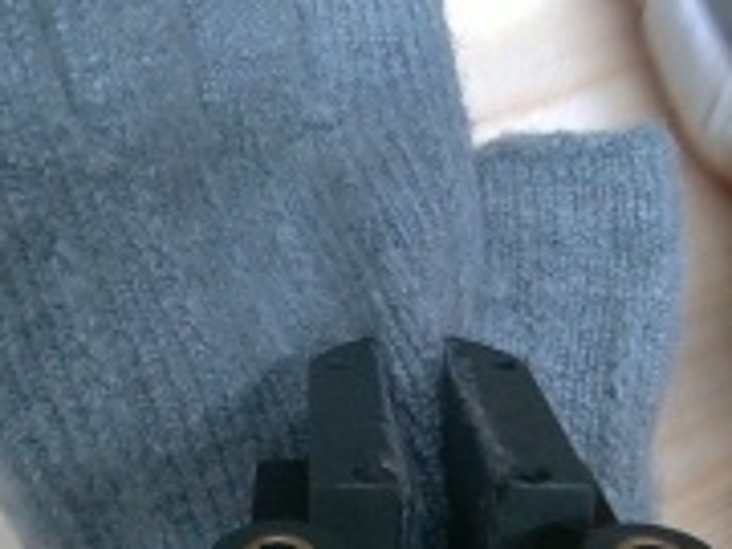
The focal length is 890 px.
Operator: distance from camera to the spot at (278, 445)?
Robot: About 106mm.
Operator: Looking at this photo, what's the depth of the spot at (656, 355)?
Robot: About 140mm.
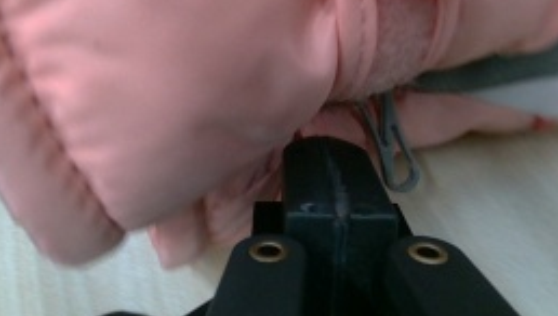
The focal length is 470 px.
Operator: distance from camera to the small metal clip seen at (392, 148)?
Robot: About 118mm.
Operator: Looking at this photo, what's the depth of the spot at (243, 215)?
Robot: About 108mm.
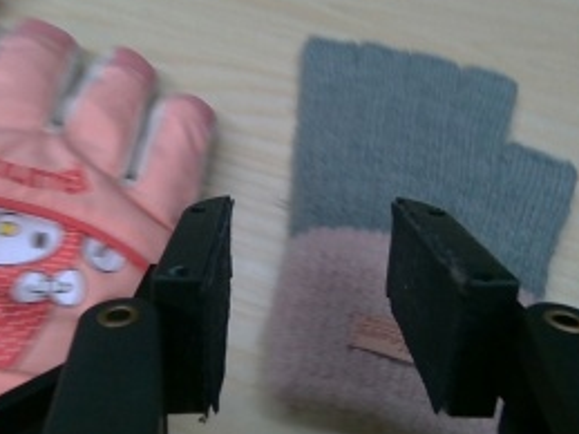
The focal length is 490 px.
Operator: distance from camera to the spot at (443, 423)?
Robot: About 148mm.
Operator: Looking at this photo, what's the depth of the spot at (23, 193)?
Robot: About 130mm.
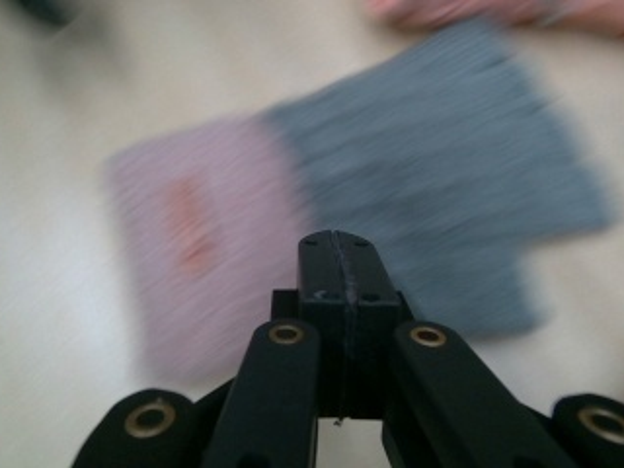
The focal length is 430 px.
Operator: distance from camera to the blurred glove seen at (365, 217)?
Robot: About 145mm.
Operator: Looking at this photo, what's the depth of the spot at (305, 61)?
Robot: About 170mm.
